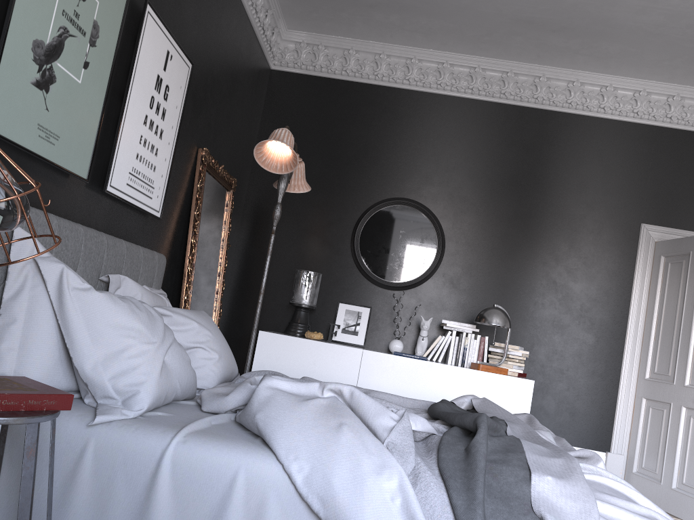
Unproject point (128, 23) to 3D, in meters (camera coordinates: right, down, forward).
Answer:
(-1.16, -1.32, 3.19)

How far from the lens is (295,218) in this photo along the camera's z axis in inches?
237

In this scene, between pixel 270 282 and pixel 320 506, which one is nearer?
pixel 320 506

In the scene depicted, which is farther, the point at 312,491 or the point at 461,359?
the point at 461,359

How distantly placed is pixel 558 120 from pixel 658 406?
2854 millimetres

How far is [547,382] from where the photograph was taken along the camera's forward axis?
5.70m

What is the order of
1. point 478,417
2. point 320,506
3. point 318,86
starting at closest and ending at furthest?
point 320,506 < point 478,417 < point 318,86

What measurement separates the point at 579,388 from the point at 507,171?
2194 millimetres

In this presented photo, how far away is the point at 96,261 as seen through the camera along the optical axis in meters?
2.94

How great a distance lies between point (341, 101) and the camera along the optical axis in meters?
6.12

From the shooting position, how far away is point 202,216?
4699 millimetres

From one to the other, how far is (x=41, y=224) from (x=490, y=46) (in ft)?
15.1

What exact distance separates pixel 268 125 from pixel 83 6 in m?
3.50

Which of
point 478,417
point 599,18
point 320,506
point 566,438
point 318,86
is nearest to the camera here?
point 320,506

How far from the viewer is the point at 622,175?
586 centimetres

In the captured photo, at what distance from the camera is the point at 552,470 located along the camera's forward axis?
2.07 metres

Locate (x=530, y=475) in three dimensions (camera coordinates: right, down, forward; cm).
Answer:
(61, 68, 200)

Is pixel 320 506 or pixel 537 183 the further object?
pixel 537 183

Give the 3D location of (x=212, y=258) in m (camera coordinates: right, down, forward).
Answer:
(-1.13, -0.12, 5.04)

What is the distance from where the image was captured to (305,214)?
602 centimetres

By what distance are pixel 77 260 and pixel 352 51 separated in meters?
4.18

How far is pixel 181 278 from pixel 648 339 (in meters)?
4.24

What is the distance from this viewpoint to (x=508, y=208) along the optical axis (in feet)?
19.3
